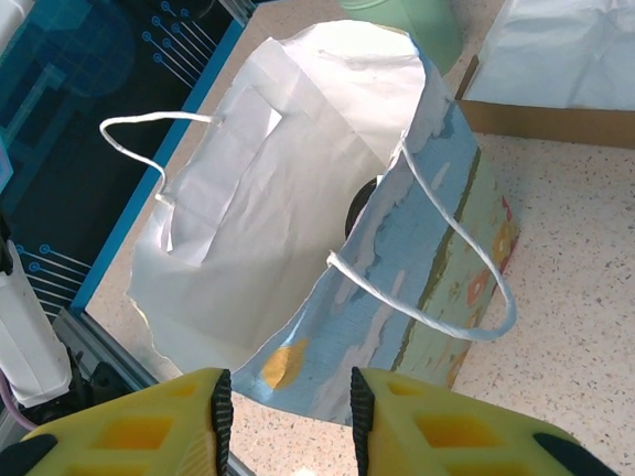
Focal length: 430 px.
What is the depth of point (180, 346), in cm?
26.8
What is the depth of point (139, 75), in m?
0.840
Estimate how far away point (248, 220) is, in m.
0.336
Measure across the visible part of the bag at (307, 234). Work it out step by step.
True span ≈ 24.6 cm
Edge pixels: (143, 315), (478, 150)
Apparent span = sqrt((478 - 143)^2 + (315 - 150)^2) = 373 px
